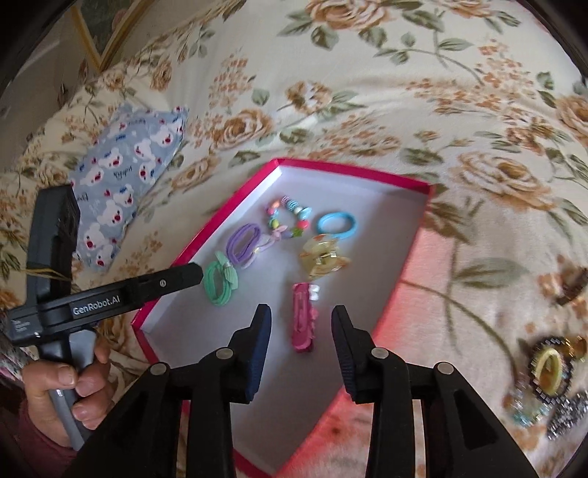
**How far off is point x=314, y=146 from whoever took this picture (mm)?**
363 millimetres

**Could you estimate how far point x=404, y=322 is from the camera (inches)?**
6.0 inches

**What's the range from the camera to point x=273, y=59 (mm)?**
368 millimetres

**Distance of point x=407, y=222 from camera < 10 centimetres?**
no

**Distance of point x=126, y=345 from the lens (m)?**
0.251 metres

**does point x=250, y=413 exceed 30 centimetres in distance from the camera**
no

